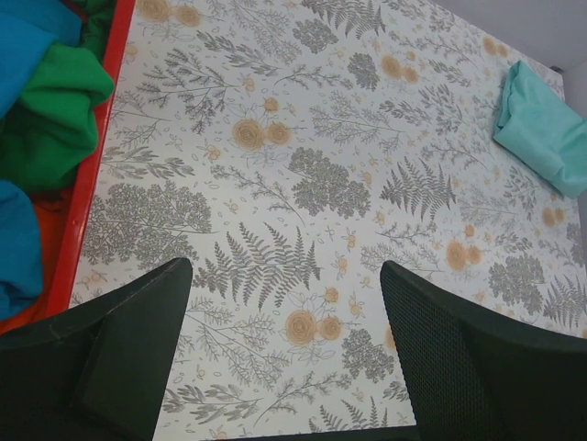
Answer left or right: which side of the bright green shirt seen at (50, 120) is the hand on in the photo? Right.
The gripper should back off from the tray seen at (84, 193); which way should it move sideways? Right.
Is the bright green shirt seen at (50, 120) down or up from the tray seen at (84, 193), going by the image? Up.
